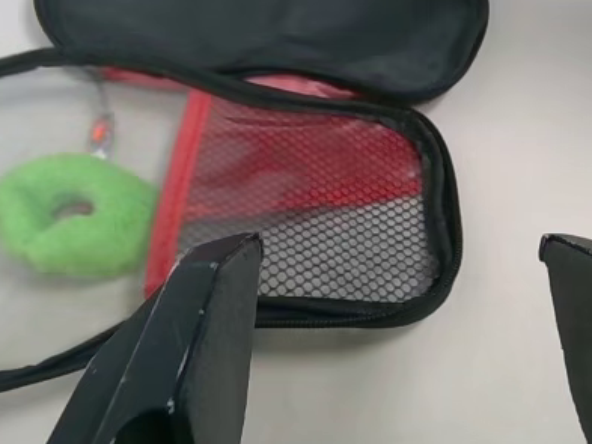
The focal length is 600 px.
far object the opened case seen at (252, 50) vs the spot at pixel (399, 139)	opened case seen at (252, 50)
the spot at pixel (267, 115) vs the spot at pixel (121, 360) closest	spot at pixel (121, 360)
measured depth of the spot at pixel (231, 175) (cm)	21.5
